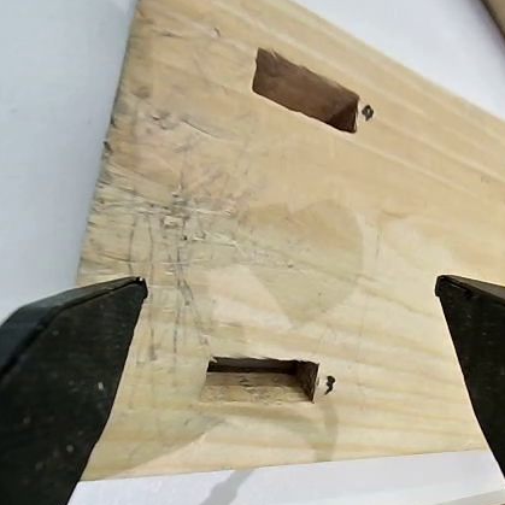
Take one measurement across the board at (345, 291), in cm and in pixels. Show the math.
Physical size ≈ 15.2 cm
Edge pixels: (345, 35), (345, 458)
Size in pixels = 458 - 35 = 423 px
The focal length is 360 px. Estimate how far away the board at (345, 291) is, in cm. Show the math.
Distance = focal length × physical size / size in pixels = 360 × 15.2 / 423 = 12.9 cm
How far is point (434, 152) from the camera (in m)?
0.148
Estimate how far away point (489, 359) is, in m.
0.077
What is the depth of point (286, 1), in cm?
12.0
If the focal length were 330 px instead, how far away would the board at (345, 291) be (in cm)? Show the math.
Distance = focal length × physical size / size in pixels = 330 × 15.2 / 423 = 11.9 cm
